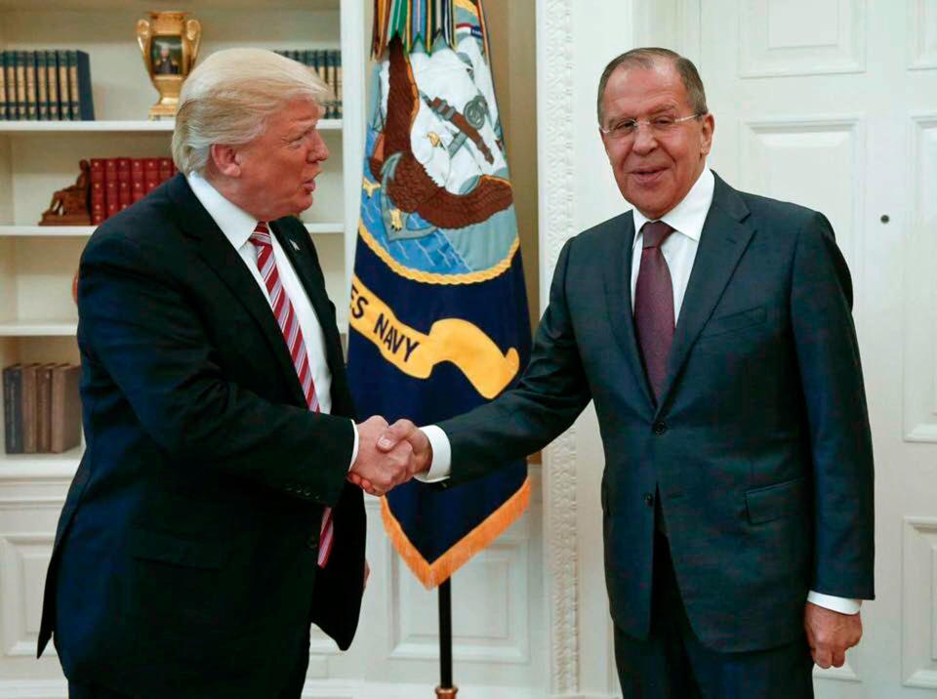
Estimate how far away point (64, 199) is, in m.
3.38
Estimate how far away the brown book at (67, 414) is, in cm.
345.1
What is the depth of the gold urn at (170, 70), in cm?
324.2
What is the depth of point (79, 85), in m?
3.33
